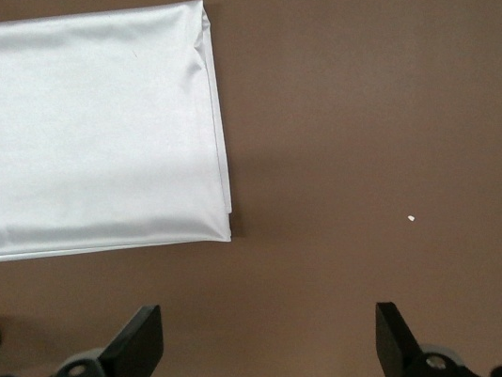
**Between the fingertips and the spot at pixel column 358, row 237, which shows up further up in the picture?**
the spot at pixel column 358, row 237

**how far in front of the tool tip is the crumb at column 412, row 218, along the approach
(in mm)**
392 mm

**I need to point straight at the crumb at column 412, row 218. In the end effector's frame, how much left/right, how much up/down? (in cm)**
19.7 cm right; 5.3 cm down

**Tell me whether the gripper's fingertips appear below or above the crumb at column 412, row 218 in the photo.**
below

